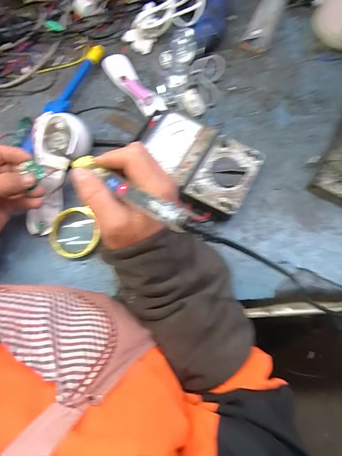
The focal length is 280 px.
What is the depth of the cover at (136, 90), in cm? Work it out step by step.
Endpoints: (108, 56), (156, 114)
Physical size ≈ 13.4 cm
Apparent size = sqrt((156 - 108)^2 + (114 - 56)^2) = 75 px
Distance from the camera = focal length * physical size / apparent size = 280 * 13.4 / 75 = 50.0 cm
